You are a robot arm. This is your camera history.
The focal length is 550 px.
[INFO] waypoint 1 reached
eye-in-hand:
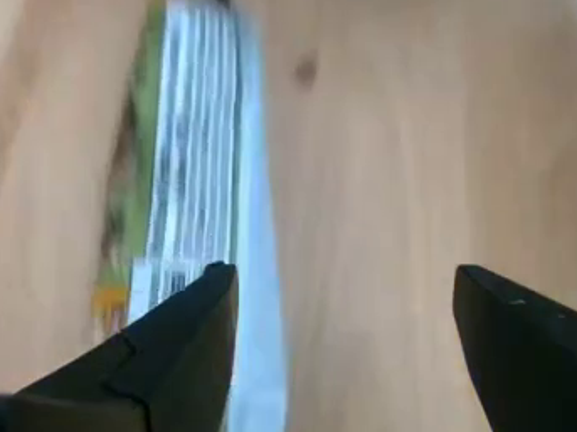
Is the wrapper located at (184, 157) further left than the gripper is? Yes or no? yes
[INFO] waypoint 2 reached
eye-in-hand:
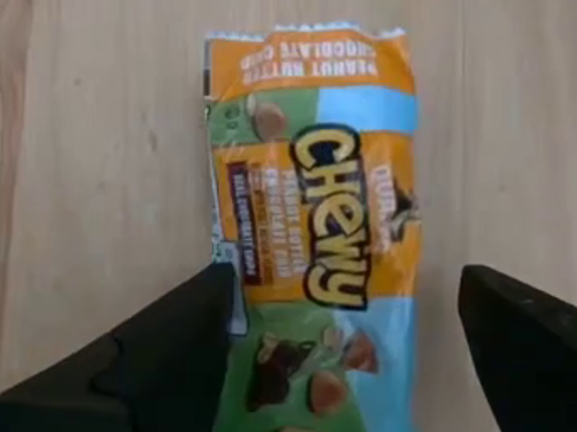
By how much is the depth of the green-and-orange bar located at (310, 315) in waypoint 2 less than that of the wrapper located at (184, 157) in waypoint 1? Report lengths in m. 0.053 m
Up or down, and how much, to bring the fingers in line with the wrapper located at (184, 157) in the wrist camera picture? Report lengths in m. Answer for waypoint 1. up by 0.015 m
